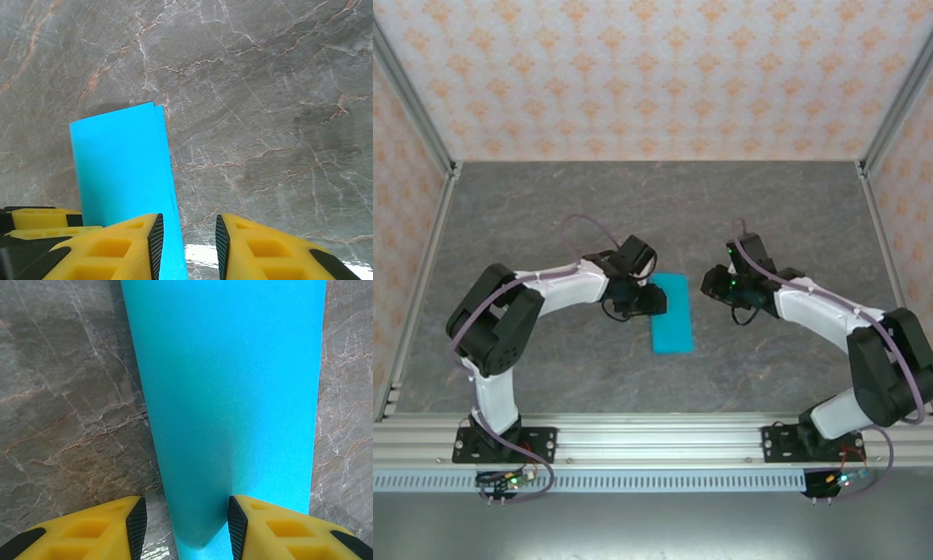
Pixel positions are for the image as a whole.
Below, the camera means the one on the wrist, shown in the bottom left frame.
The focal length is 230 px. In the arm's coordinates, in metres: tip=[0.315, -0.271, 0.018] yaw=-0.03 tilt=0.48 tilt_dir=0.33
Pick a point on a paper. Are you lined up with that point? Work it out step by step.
Paper: pixel (233, 385)
Where the gripper would land: (185, 504)
Gap right in the picture ≈ 0.022 m
Gap up in the picture ≈ 0.047 m
Picture right, in the arm's axes = (cos(yaw), sin(yaw)) = (cos(-0.03), sin(-0.03)) = (1.000, -0.030)
Picture up, in the arm's axes = (-sin(yaw), cos(yaw)) = (0.030, 1.000)
Move = gap right × picture right + gap up × picture up = 0.022 × (1.000, -0.030) + 0.047 × (0.030, 1.000) = (0.023, 0.046) m
Goal = tip + move = (0.315, -0.271) + (0.023, 0.046) = (0.338, -0.225) m
Distance to move = √(0.023² + 0.046²) = 0.051 m
Lined up (within 0.02 m)? 0.051 ≥ 0.02, so no
